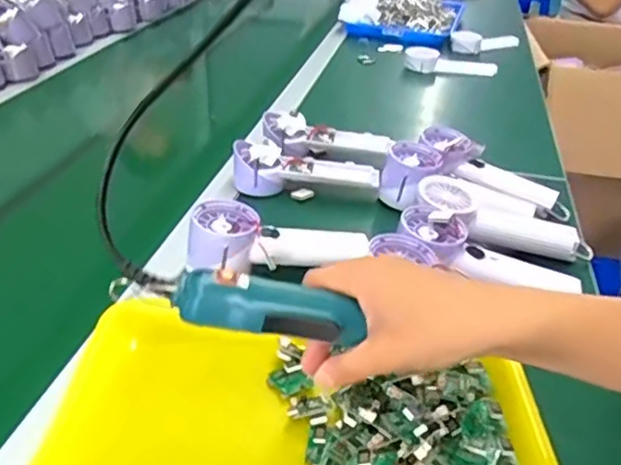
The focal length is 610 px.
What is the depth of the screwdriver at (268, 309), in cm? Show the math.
Edge pixels: (172, 294), (365, 324)
True span parallel to the image plane: about 12.2 cm
Span in the image = sqrt((365 - 172)^2 + (324 - 294)^2) = 195 px
Depth = focal length * true span / span in the image = 610 * 12.2 / 195 = 38.2 cm
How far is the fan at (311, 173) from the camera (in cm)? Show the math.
Edge pixels: (233, 165), (378, 189)
True span parallel to the image plane: about 17.9 cm
Span in the image = sqrt((378 - 233)^2 + (189 - 165)^2) = 147 px
Depth = focal length * true span / span in the image = 610 * 17.9 / 147 = 74.3 cm
